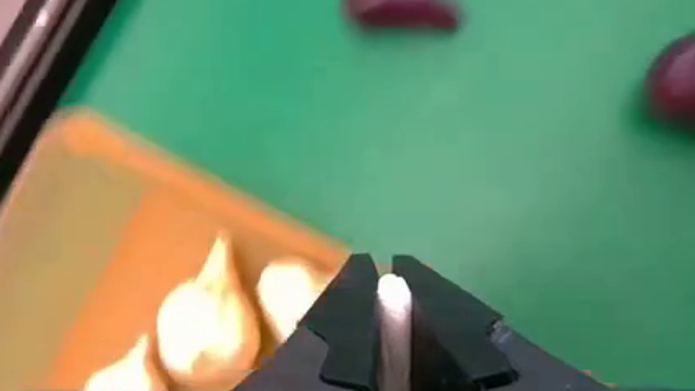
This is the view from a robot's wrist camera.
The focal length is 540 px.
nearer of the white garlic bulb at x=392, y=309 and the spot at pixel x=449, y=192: The white garlic bulb at x=392, y=309
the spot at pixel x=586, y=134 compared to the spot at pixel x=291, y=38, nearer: The spot at pixel x=586, y=134
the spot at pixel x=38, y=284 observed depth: 255 mm
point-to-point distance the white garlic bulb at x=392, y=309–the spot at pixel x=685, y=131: 208 mm
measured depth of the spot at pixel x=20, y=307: 252 mm
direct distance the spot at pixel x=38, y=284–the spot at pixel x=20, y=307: 13 mm
